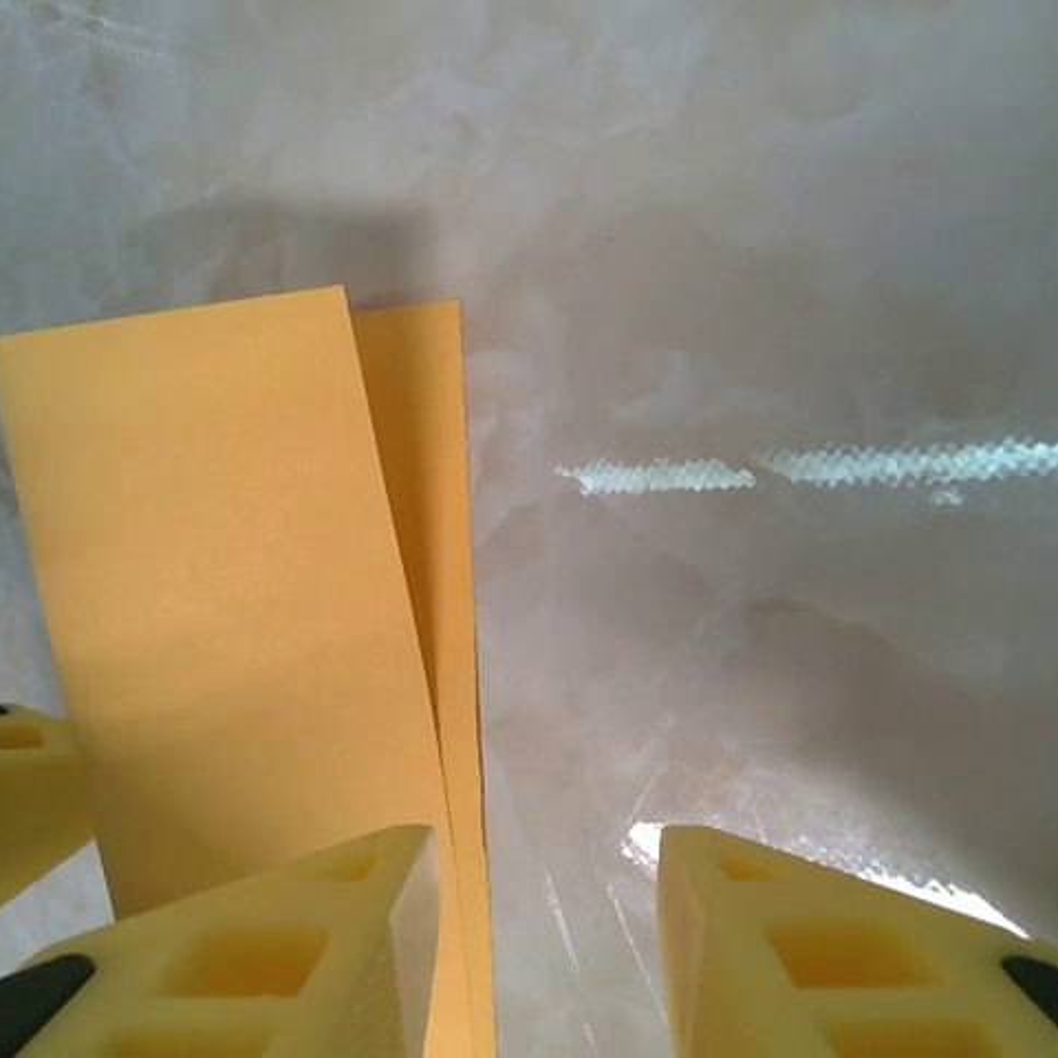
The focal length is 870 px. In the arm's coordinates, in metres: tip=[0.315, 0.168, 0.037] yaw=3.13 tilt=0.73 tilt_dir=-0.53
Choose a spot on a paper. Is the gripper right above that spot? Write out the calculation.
Paper: pixel (195, 457)
Where the gripper would land: (686, 779)
Error right in the image: about -0.075 m
Error up in the image: about 0.043 m
Image right, in the arm's axes = (cos(yaw), sin(yaw)) = (cos(3.13), sin(3.13)) = (-1.000, 0.012)
Image up, in the arm's axes = (-sin(yaw), cos(yaw)) = (-0.012, -1.000)
Move = error right * image right + error up * image up = -0.075 * (-1.000, 0.012) + 0.043 * (-0.012, -1.000) = (0.074, -0.044) m
Target = tip + move = (0.315, 0.168) + (0.074, -0.044) = (0.389, 0.124) m
Distance to move = sqrt(0.074^2 + (-0.044)^2) = 0.086 m
Lined up (within 0.02 m)? 0.086 >= 0.02, so no
